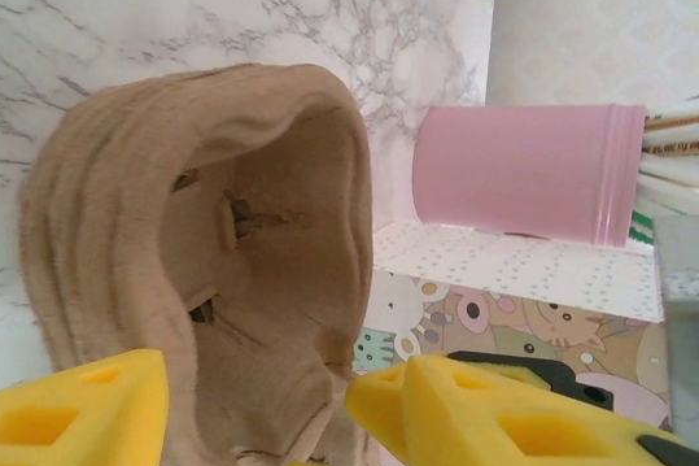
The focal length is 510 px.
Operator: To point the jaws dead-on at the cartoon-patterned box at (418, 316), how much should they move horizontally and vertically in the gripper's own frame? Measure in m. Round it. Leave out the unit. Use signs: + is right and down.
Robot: [0.07, 0.12]
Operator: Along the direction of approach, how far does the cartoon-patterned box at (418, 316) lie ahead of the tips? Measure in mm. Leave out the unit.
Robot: 155
